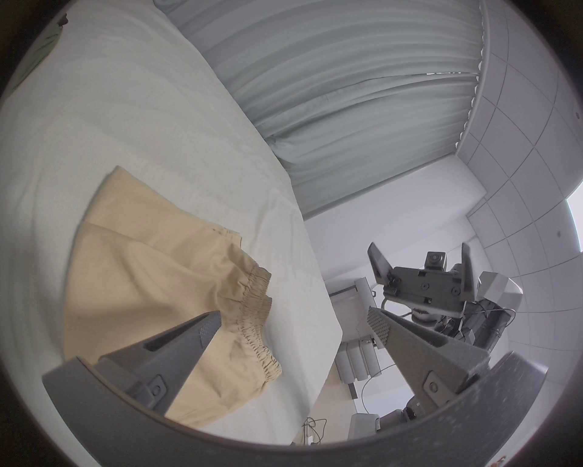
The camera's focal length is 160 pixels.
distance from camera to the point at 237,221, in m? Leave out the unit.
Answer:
0.336
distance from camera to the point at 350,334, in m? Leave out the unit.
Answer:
2.100
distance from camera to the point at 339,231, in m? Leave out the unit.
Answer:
1.979
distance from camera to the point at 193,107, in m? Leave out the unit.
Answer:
0.311
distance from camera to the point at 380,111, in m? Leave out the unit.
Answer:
1.019
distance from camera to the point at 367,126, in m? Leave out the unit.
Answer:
1.147
